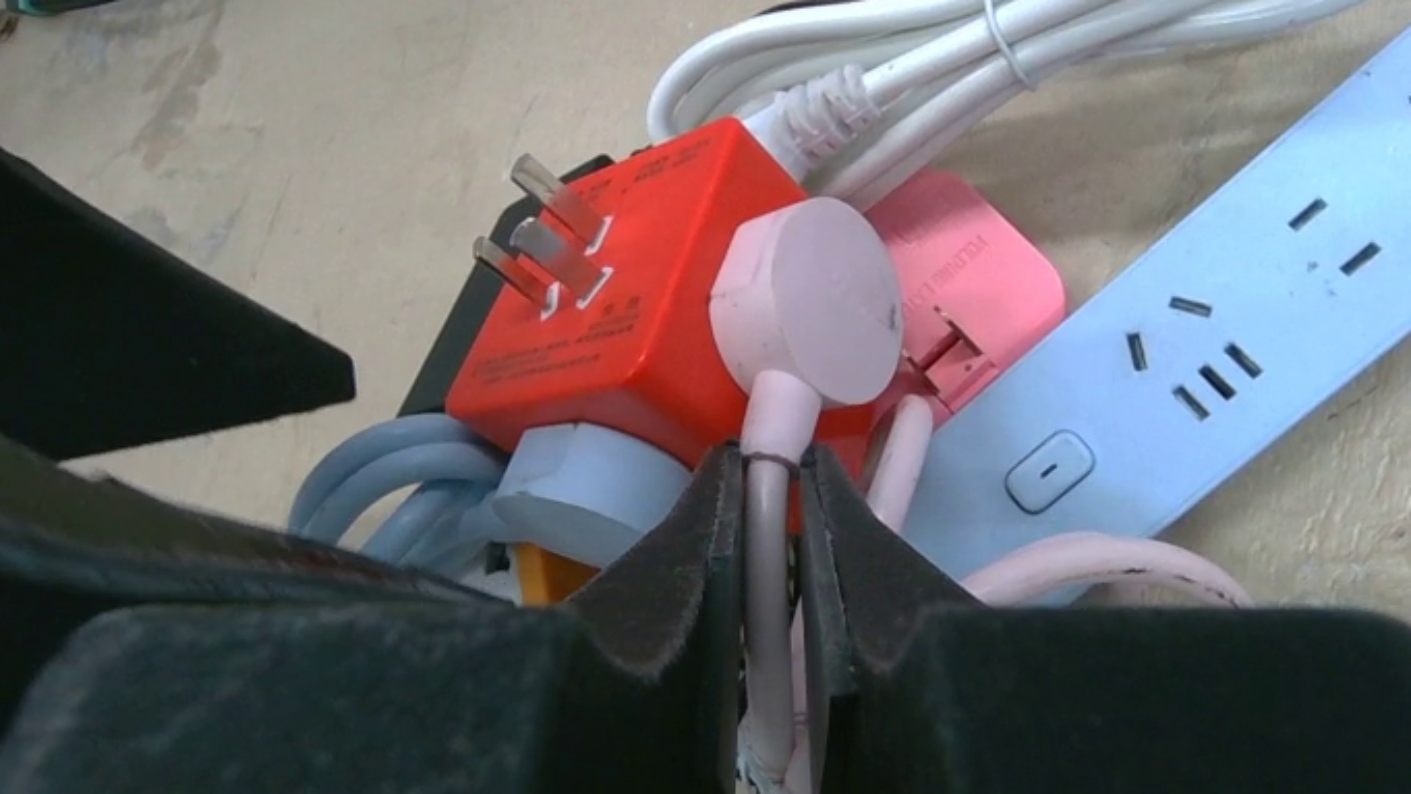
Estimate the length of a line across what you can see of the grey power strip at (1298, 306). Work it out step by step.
Actual span ≈ 4.3 cm
Opposite edges: (1212, 198), (1354, 376)
Apparent span = √((1354 - 1212)² + (376 - 198)²) = 228 px
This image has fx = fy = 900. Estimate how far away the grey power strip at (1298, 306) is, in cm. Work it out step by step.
Depth = focal length × actual span / apparent span = 900 × 4.3 / 228 = 17.0 cm
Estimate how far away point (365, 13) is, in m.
0.337
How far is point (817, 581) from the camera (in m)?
0.095
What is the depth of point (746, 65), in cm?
20.5
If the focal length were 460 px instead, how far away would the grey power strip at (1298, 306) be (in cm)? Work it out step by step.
Depth = focal length × actual span / apparent span = 460 × 4.3 / 228 = 8.7 cm
